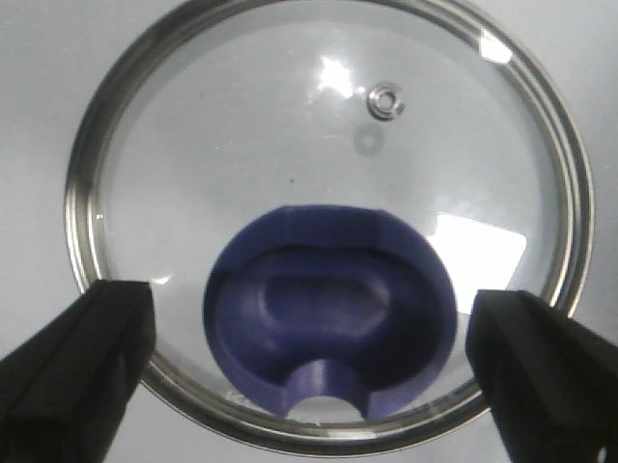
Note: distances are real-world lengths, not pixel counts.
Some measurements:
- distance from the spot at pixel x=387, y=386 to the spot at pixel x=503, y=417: 1.7 inches
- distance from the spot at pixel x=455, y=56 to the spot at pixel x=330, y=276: 3.3 inches
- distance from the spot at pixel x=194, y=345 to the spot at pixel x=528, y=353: 5.3 inches
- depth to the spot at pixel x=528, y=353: 3.2 inches
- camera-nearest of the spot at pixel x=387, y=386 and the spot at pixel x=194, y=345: the spot at pixel x=387, y=386
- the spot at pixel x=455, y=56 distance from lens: 6.0 inches
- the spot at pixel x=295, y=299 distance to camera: 4.8 inches
